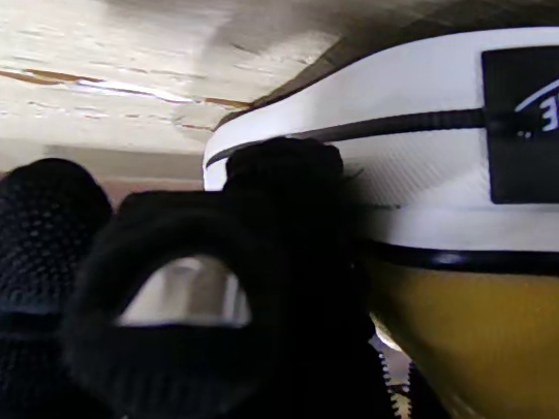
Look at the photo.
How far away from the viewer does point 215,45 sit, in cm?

11.5

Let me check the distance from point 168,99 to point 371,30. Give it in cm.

8.3

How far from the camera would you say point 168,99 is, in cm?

16.9

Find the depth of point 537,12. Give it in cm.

9.3

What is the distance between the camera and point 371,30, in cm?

10.3

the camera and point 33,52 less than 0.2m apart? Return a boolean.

true

